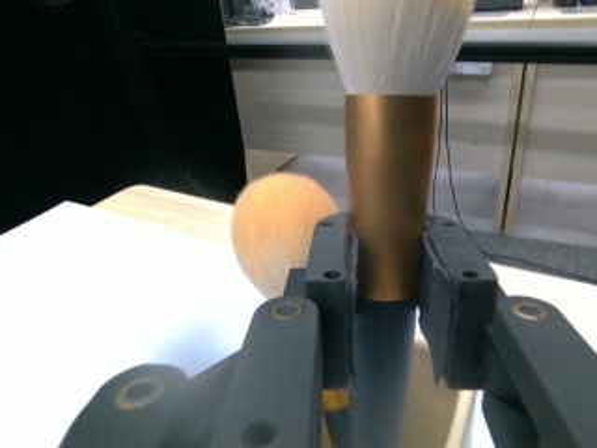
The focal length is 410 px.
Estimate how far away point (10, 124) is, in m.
1.011
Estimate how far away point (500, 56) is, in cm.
84.6
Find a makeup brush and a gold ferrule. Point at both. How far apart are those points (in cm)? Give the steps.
Makeup brush: at (396, 38), depth: about 7.7 cm
Gold ferrule: at (390, 120), depth: about 8.3 cm
Gap across the image: about 1.4 cm
Depth gap = 8.3 - 7.7 = 0.6 cm
Distance = sqrt(gap across the image^2 + depth gap^2) = sqrt(1.4^2 + 0.6^2) = 1.5 cm
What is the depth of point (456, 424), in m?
0.136
